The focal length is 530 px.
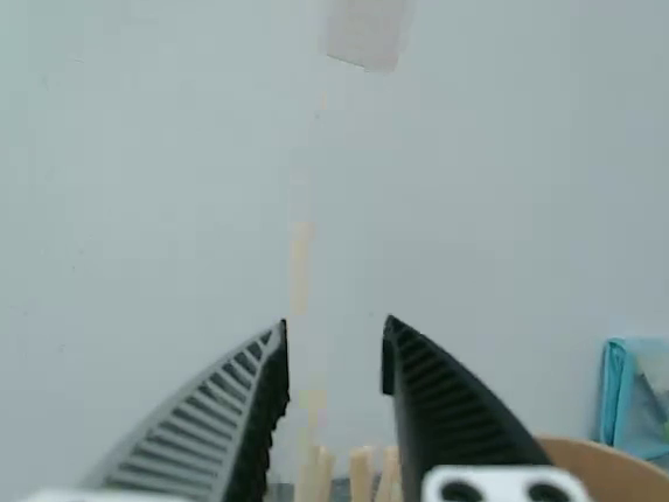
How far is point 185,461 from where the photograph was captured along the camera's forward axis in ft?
0.27

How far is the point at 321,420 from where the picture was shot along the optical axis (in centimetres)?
43.6

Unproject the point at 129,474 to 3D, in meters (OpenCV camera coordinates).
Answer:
(-0.031, 0.033, 0.081)

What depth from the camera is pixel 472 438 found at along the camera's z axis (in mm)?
86

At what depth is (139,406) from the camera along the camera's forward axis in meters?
0.37

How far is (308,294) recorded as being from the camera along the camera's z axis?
39.4 cm

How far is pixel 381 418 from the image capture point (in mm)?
460

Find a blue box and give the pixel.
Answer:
(661,394)

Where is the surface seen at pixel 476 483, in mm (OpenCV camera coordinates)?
(19, 31, 72)

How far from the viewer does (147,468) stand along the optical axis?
82mm

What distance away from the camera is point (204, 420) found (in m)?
0.09

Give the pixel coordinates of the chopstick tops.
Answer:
(357, 487)
